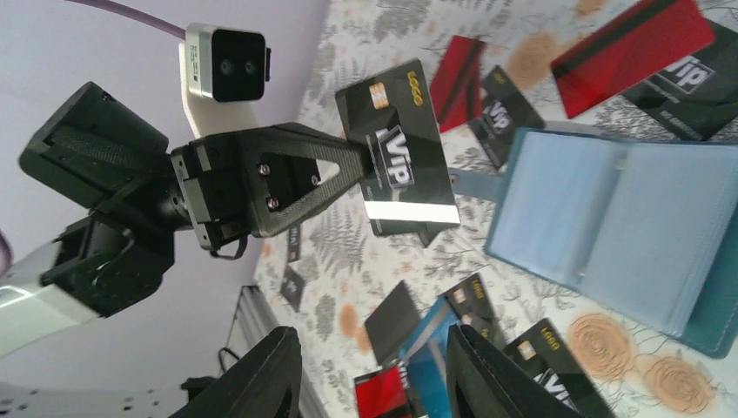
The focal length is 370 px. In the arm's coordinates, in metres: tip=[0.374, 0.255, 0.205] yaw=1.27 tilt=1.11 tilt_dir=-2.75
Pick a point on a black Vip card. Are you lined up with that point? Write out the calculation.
Black Vip card: at (687, 96)
Spot straight below the gripper: (661, 340)
Gap right in the image ≈ 0.041 m
Gap up in the image ≈ 0.134 m
Image right, in the arm's axes = (cos(yaw), sin(yaw)) = (cos(1.27), sin(1.27)) = (0.296, 0.955)
Image up, in the arm's axes = (-sin(yaw), cos(yaw)) = (-0.955, 0.296)
Move = gap right · image right + gap up · image up = 0.041 · (0.296, 0.955) + 0.134 · (-0.955, 0.296) = (-0.116, 0.079) m
New position = tip + move = (0.374, 0.255) + (-0.116, 0.079) = (0.258, 0.334) m
Distance to move = √((-0.116)² + 0.079²) = 0.140 m
Lined up (within 0.02 m)? 0.140 ≥ 0.02, so no
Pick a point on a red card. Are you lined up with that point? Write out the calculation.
Red card: at (660, 30)
Spot straight below the gripper: (661, 340)
Gap right in the image ≈ 0.038 m
Gap up in the image ≈ 0.182 m
Image right, in the arm's axes = (cos(yaw), sin(yaw)) = (cos(1.27), sin(1.27)) = (0.296, 0.955)
Image up, in the arm's axes = (-sin(yaw), cos(yaw)) = (-0.955, 0.296)
Move = gap right · image right + gap up · image up = 0.038 · (0.296, 0.955) + 0.182 · (-0.955, 0.296) = (-0.163, 0.090) m
New position = tip + move = (0.374, 0.255) + (-0.163, 0.090) = (0.211, 0.345) m
Distance to move = √((-0.163)² + 0.090²) = 0.186 m
Lined up (within 0.02 m)? 0.186 ≥ 0.02, so no
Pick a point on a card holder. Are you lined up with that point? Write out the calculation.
Card holder: at (613, 221)
Spot straight below the gripper: (661, 340)
Gap right in the image ≈ -0.005 m
Gap up in the image ≈ 0.067 m
Image right, in the arm's axes = (cos(yaw), sin(yaw)) = (cos(1.27), sin(1.27)) = (0.296, 0.955)
Image up, in the arm's axes = (-sin(yaw), cos(yaw)) = (-0.955, 0.296)
Move = gap right · image right + gap up · image up = -0.005 · (0.296, 0.955) + 0.067 · (-0.955, 0.296) = (-0.065, 0.015) m
New position = tip + move = (0.374, 0.255) + (-0.065, 0.015) = (0.309, 0.270) m
Distance to move = √((-0.065)² + 0.015²) = 0.067 m
Lined up (within 0.02 m)? 0.067 ≥ 0.02, so no
